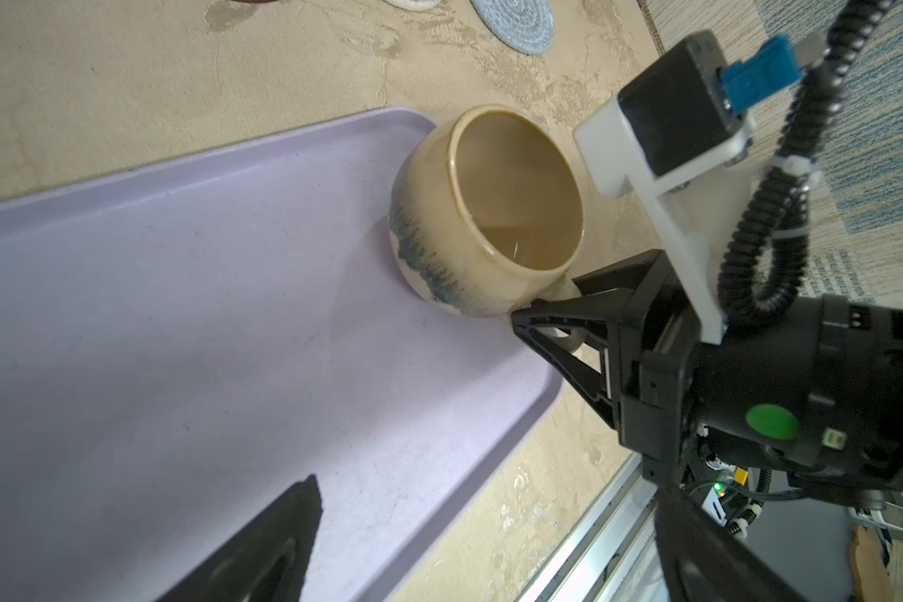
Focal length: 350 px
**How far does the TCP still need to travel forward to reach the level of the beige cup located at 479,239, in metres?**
about 0.085 metres

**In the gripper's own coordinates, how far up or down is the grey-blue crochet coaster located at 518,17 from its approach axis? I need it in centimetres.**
up 16.3 centimetres

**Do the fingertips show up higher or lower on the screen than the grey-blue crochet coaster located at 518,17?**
lower

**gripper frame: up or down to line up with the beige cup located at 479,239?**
up

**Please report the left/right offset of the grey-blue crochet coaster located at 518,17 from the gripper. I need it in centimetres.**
right 3.7 centimetres

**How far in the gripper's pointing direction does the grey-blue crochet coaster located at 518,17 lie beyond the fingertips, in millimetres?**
about 353 millimetres

